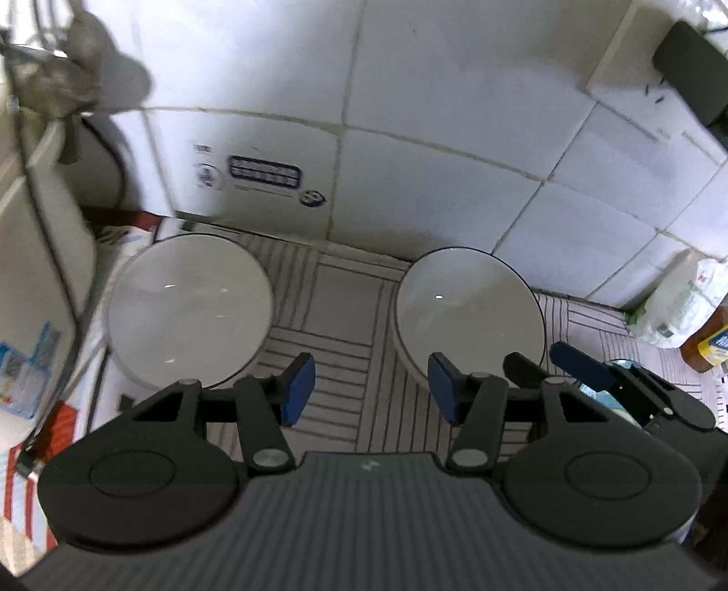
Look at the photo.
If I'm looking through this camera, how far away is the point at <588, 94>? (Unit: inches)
6.0 inches
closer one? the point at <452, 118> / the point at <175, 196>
the point at <452, 118>
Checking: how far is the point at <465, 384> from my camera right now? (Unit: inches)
4.1 inches
